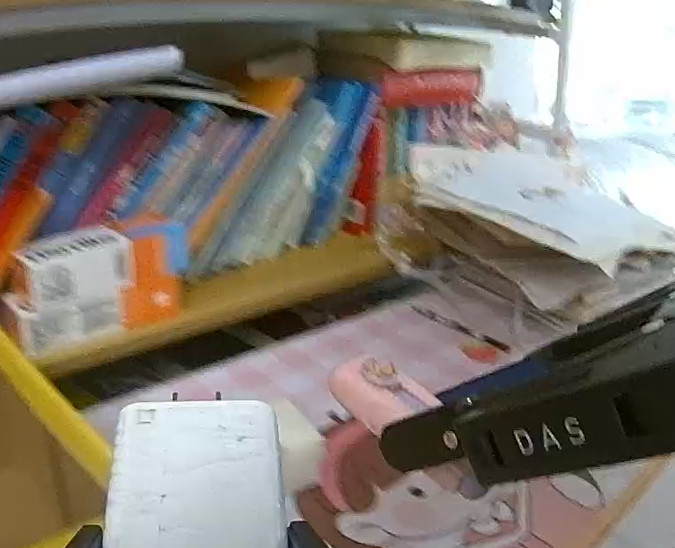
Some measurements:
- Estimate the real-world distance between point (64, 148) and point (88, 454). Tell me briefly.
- I'd say 32.1 cm.
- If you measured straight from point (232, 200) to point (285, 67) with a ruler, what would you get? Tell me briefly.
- I get 19.1 cm.
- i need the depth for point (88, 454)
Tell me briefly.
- Estimated at 27.2 cm.
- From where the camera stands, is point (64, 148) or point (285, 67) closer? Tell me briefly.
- It looks like point (64, 148) is nearer.
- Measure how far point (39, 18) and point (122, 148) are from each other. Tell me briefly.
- My estimate is 13.7 cm.
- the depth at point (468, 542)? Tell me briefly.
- I'd say 38.7 cm.
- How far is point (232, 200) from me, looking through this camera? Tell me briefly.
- It's about 63.3 cm away.
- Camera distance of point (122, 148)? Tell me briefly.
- 54.0 cm or so.
